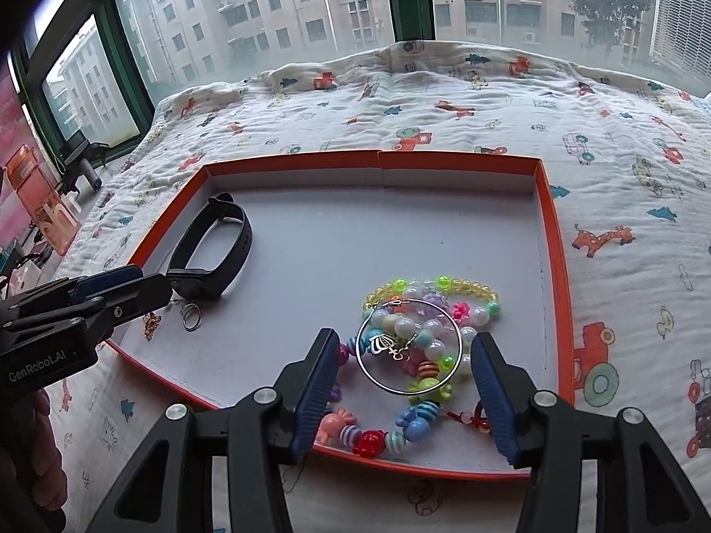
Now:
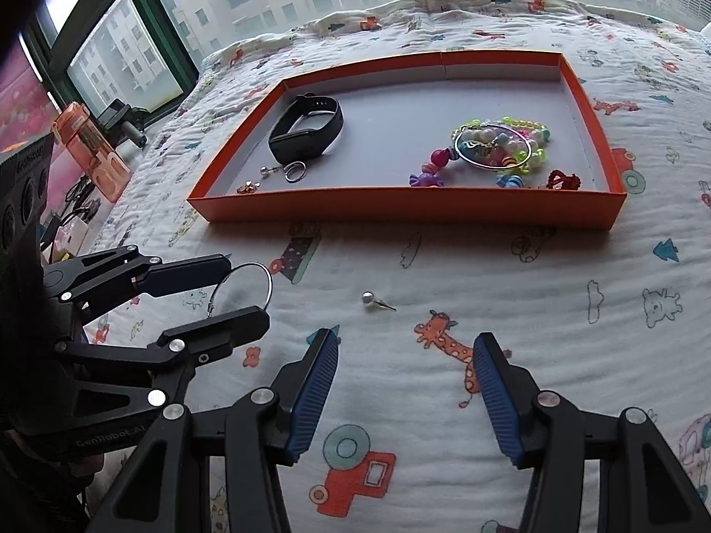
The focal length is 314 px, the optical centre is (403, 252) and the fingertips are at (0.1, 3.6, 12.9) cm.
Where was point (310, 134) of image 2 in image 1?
[202, 278]
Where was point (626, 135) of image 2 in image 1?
[610, 296]
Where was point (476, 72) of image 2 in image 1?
[423, 179]
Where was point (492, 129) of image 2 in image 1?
[415, 313]
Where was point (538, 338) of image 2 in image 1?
out of view
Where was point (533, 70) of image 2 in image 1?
[500, 179]
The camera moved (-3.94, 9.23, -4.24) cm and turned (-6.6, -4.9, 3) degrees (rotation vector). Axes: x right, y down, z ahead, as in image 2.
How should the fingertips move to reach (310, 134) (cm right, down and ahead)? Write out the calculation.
Match in image 1: (202, 278)
Lens distortion: too large to triangulate
Depth by eye ≈ 22.2 cm
Right of the camera ≈ -7.1 cm
Down from the camera ≈ -9.0 cm
From the fingertips = (right, down, depth) − fingertips = (-7.1, -9.0, 22.2) − (0.1, 3.6, 12.9) = (-7.2, -12.6, 9.3) cm
Between the fingers? no
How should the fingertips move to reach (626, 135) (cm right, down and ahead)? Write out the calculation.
Match in image 1: (610, 296)
Lens distortion: too large to triangulate
Depth by eye ≈ 18.7 cm
Right of the camera ≈ 17.4 cm
Down from the camera ≈ -9.1 cm
From the fingertips = (right, down, depth) − fingertips = (17.4, -9.1, 18.7) − (0.1, 3.6, 12.9) = (17.3, -12.7, 5.8) cm
Between the fingers? no
